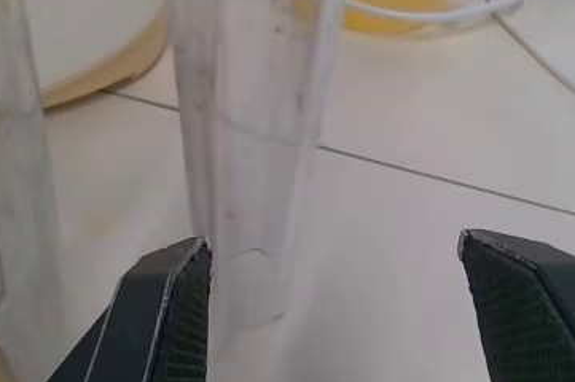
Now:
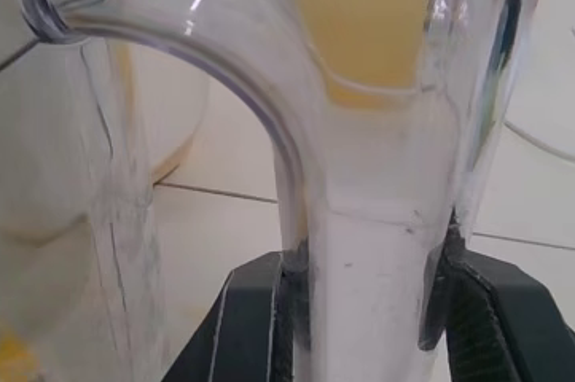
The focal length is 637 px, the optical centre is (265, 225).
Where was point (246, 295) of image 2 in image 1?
on the gripper
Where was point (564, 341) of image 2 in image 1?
on the gripper
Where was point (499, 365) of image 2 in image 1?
on the gripper
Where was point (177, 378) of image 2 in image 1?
on the gripper
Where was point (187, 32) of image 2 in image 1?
moved
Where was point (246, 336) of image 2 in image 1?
on the gripper
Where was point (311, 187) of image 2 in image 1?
moved
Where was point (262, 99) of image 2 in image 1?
moved
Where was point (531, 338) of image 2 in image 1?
on the gripper
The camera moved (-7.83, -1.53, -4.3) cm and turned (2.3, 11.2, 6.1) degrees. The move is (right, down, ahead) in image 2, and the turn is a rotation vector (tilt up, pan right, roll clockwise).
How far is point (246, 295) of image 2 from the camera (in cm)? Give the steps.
Same point in image 1: it moves with the camera, so can't triangulate
Depth ≈ 7.9 cm
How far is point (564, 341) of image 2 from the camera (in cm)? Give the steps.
Same point in image 1: it moves with the camera, so can't triangulate
Depth ≈ 6.9 cm
